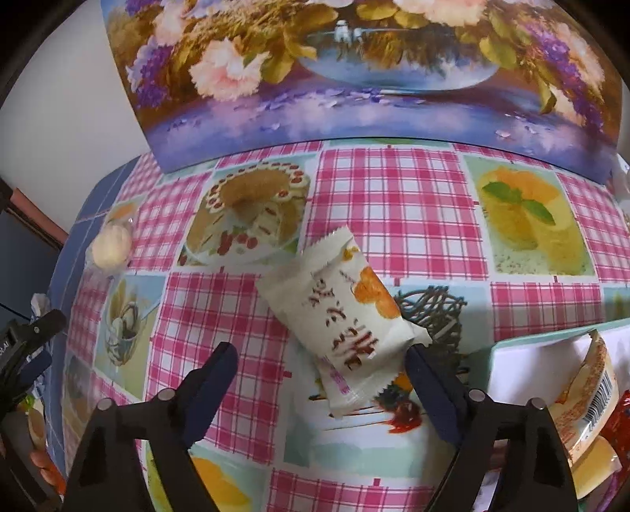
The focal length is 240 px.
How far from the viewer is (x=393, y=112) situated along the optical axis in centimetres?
16.9

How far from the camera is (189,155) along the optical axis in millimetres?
242

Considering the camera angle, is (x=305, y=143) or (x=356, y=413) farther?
(x=305, y=143)

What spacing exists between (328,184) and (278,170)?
55mm

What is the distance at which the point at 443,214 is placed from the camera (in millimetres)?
151

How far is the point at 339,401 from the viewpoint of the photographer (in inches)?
4.67

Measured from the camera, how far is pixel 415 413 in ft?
0.36

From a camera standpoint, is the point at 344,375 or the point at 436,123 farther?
the point at 436,123

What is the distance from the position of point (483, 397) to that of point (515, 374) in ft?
0.21

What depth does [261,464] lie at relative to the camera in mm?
113

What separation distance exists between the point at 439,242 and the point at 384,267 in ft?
0.14

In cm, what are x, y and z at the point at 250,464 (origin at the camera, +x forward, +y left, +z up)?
(11.4, 4.3, -11.8)

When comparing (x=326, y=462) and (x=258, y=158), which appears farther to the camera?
(x=258, y=158)

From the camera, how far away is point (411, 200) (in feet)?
0.53

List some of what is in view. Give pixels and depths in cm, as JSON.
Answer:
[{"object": "white box", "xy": [507, 354], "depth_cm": 10.1}, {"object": "white pack", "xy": [343, 315], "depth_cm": 12.1}, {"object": "tabletop", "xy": [393, 188], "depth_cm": 16.8}]

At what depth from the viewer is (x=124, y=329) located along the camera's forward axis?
0.593 feet

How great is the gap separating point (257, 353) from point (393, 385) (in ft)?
0.28

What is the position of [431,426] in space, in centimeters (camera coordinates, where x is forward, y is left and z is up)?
(10.4, -6.1, -8.1)
